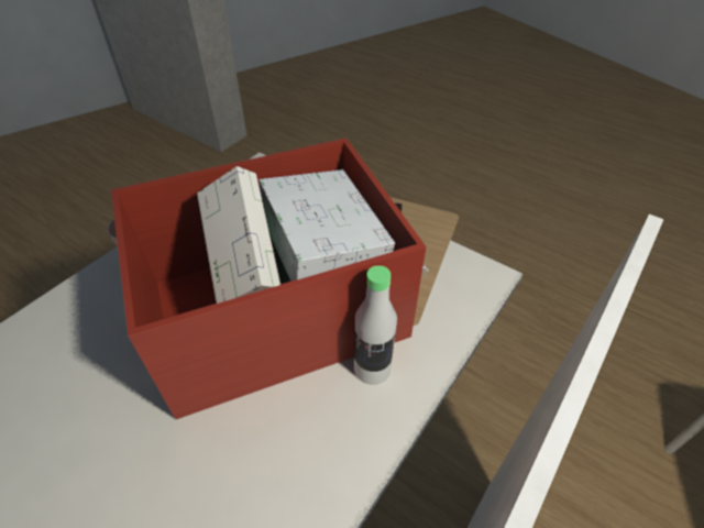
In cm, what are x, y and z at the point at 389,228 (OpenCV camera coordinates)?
(6.0, -5.7, 76.8)

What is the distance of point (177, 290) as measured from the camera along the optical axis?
0.91 metres

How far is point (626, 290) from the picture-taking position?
0.64 meters

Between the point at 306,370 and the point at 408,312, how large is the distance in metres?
0.19

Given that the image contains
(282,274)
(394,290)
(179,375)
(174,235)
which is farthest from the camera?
(174,235)

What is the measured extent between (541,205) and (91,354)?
91.30 inches

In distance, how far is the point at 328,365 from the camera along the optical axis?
2.621ft

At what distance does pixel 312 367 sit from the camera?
2.575 ft

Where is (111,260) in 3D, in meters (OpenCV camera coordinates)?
(-0.477, -0.008, 0.964)

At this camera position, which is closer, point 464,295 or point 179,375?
point 179,375

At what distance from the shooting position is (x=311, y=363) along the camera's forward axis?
775 millimetres

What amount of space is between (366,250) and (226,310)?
21.5cm

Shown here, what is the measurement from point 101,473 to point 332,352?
367 millimetres

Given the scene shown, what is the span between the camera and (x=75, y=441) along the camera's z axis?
71.1 cm

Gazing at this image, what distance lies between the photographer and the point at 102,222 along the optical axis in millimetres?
2455

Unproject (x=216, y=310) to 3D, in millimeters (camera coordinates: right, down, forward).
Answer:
(-169, 58, 604)

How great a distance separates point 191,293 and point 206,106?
2091mm

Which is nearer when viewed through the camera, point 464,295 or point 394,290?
point 394,290

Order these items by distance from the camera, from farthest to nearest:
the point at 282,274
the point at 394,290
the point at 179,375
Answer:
the point at 282,274 > the point at 394,290 > the point at 179,375

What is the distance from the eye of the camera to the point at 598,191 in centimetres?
265.0

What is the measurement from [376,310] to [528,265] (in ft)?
5.88

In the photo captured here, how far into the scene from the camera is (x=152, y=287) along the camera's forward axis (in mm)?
834
